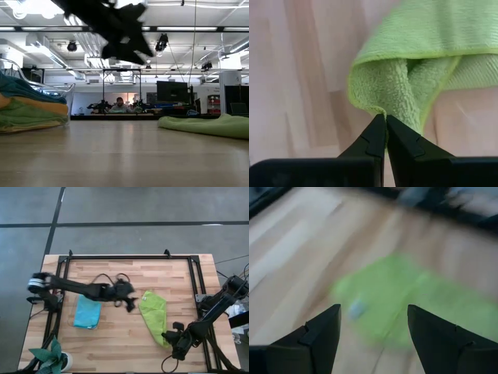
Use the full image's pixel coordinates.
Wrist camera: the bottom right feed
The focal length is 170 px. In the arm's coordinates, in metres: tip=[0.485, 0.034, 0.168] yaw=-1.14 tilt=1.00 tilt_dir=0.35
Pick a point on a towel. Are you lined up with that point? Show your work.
Towel: at (399, 298)
Going straight down, the gripper lands at: (353, 361)
Gap right in the image ≈ 0.075 m
Gap up in the image ≈ 0.099 m
Image right, in the arm's axes = (cos(yaw), sin(yaw)) = (cos(-1.14), sin(-1.14)) = (0.418, -0.909)
Image up, in the arm's axes = (-sin(yaw), cos(yaw)) = (0.909, 0.418)
Move = gap right × image right + gap up × image up = 0.075 × (0.418, -0.909) + 0.099 × (0.909, 0.418) = (0.121, -0.027) m
New position = tip + move = (0.485, 0.034) + (0.121, -0.027) = (0.606, 0.007) m
Length of the move = √(0.121² + (-0.027)²) = 0.124 m
Lined up (within 0.02 m)? 0.124 ≥ 0.02, so no
